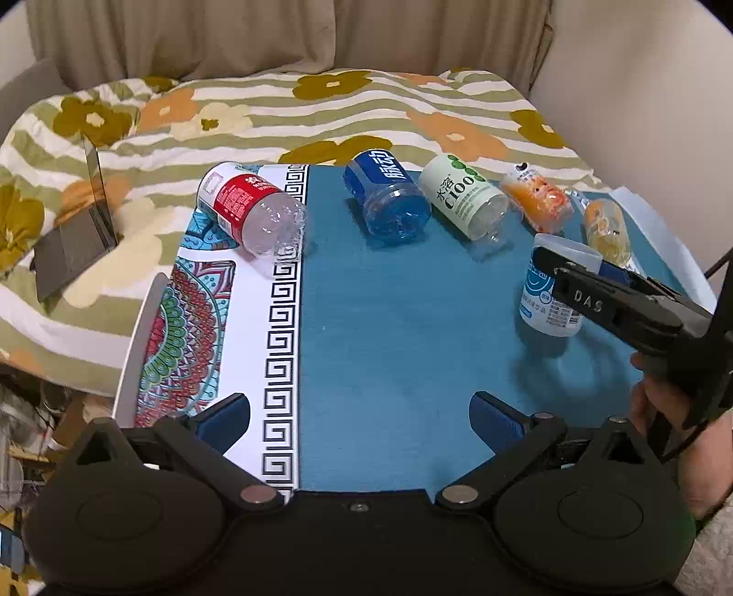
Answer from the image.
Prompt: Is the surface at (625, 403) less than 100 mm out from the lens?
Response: no

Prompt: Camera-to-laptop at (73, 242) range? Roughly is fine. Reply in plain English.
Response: It's about 539 mm away.

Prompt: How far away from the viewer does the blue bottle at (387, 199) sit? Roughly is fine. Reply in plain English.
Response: Around 285 mm.

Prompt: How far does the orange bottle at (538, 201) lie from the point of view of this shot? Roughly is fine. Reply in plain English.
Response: It's about 331 mm away.

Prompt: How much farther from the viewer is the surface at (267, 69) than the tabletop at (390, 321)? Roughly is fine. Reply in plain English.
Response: Roughly 783 mm.

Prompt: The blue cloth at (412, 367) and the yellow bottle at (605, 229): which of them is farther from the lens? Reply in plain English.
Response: The yellow bottle is farther.

